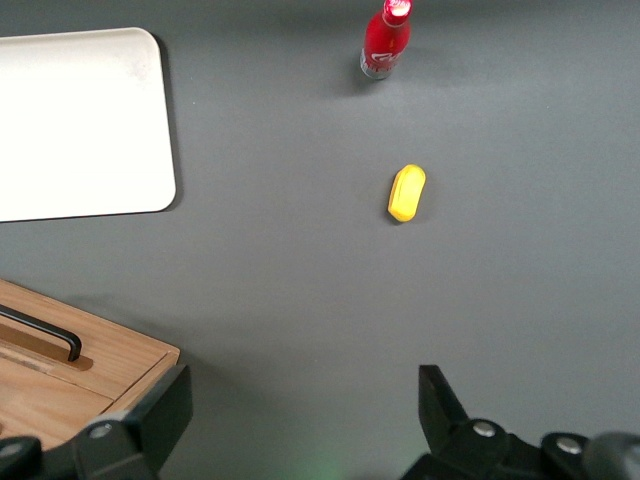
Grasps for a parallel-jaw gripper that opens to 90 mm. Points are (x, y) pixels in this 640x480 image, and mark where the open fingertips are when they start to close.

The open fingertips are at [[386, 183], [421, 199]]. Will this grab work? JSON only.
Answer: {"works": true}

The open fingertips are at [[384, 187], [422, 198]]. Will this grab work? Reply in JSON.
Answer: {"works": true}

